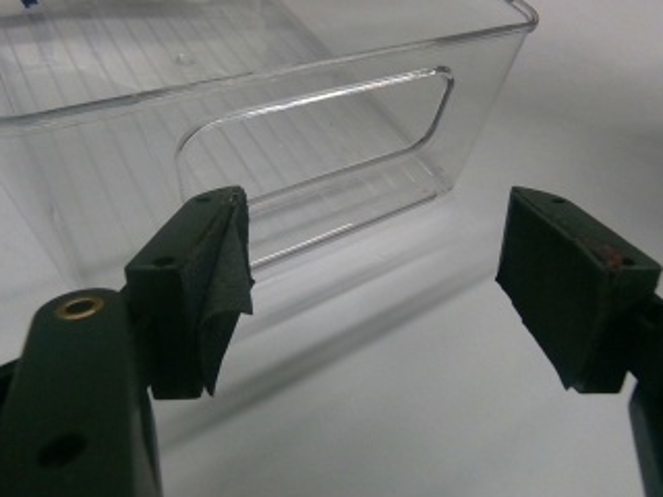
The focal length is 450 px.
Prompt: Need depth of the point at (x=322, y=469) from the camera.
Response: Approximately 0.13 metres.

Prompt: Say which is nearer to the lens: the point at (x=353, y=270) or the point at (x=386, y=135).
Response: The point at (x=353, y=270).

Prompt: From this vantage point, how far off is the point at (x=299, y=268)?
Response: Approximately 0.17 metres.

Prompt: Please report the distance between the lens and the point at (x=235, y=446).
Response: Approximately 0.13 metres.

Prompt: How much is the distance from the point at (x=235, y=446) to the point at (x=353, y=270)?
Response: Approximately 0.07 metres.

Prompt: What's the camera depth reading for the point at (x=620, y=212)?
Response: Approximately 0.21 metres.

Prompt: what is distance of the point at (x=632, y=206) to the camera
Response: Approximately 0.22 metres.

